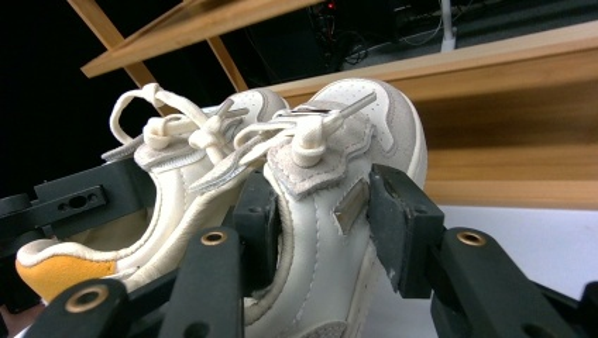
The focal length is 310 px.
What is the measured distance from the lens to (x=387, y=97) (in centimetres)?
14.0

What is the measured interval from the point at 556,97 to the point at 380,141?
0.28 m

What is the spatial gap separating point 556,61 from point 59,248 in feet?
1.45

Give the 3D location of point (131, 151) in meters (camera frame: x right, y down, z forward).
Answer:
(-0.072, -0.007, 0.132)

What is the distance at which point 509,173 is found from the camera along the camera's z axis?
9.81 inches

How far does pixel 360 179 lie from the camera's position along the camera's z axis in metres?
0.10

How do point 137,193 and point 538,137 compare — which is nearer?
point 137,193

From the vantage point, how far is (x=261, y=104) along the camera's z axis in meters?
0.16

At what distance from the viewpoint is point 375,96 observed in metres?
0.14

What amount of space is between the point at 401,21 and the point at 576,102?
7.071ft

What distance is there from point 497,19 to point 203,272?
213.6 cm

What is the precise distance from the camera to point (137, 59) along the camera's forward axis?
0.860ft

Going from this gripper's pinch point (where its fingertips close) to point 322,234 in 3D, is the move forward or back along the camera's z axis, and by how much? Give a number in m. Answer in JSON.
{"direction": "back", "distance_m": 0.029}

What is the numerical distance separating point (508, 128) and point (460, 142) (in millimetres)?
43

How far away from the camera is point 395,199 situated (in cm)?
7.9

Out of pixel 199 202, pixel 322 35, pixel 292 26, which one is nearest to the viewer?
pixel 199 202

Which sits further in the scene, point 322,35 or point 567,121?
point 322,35

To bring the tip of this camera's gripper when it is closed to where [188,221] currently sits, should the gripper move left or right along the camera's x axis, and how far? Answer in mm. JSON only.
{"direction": "left", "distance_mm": 44}

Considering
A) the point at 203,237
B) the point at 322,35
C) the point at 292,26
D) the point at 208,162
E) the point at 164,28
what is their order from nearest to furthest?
the point at 203,237
the point at 208,162
the point at 164,28
the point at 292,26
the point at 322,35

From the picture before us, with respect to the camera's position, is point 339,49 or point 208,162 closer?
point 208,162

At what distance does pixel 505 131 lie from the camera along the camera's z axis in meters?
0.28

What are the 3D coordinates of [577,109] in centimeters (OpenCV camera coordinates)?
(24.7, -5.3, 26.9)

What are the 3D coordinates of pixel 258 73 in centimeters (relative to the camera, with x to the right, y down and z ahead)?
(-24.6, -58.7, 189.6)

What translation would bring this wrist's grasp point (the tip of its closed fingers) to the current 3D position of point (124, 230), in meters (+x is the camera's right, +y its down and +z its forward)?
(-0.079, 0.018, 0.011)

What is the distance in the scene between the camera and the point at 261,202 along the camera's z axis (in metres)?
0.08

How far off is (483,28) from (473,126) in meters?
1.75

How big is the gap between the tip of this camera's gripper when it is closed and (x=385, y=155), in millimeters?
27
